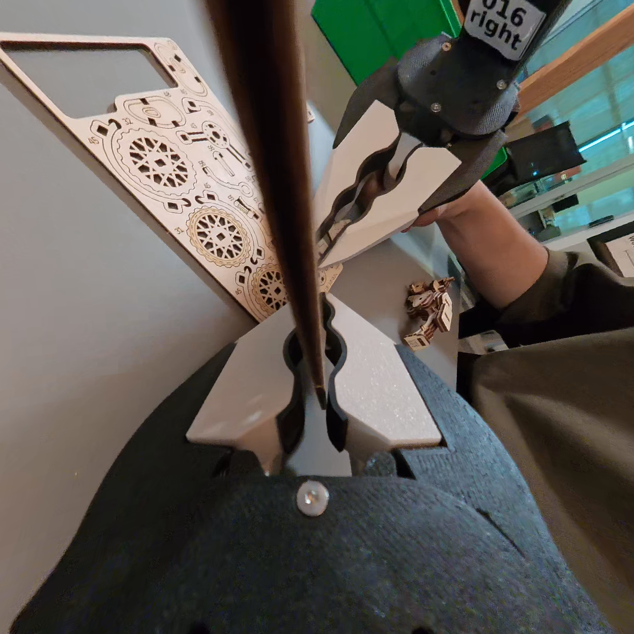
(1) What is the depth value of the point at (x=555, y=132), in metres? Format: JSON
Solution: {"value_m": 1.826}
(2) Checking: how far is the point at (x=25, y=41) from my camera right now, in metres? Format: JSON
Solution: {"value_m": 0.101}
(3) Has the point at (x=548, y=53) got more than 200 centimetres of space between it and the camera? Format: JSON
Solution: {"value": true}
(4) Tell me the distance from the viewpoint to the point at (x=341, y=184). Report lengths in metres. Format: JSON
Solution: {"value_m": 0.151}
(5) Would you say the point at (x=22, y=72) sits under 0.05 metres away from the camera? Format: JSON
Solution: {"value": false}
